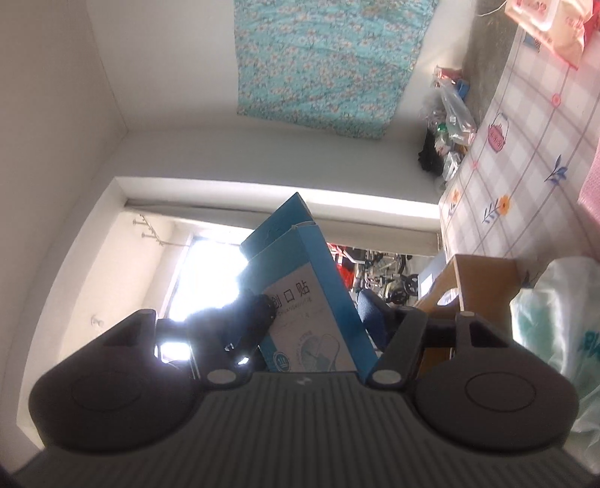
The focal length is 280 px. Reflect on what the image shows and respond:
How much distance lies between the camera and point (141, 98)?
2138mm

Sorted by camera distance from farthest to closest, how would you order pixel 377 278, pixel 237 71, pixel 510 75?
pixel 377 278 > pixel 237 71 > pixel 510 75

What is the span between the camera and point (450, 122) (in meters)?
1.537

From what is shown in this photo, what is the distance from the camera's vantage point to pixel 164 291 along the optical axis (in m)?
3.092

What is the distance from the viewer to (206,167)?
211.4cm

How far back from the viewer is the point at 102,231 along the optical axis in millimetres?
2081

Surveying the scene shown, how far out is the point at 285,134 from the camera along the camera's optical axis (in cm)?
228.7

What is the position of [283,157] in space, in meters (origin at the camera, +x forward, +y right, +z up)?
(2.137, -0.167, 0.577)

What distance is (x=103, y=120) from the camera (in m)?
2.075

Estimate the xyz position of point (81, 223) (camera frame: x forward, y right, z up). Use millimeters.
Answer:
(1823, -1890, 66)

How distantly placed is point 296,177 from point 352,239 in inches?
25.24

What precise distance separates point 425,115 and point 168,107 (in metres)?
2.242

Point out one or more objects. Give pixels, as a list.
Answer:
- blue box (315, 300)

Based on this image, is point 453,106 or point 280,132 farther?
point 280,132

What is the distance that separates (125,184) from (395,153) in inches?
95.81

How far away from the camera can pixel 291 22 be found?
4.786 feet

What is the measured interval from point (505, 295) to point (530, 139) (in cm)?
24.7
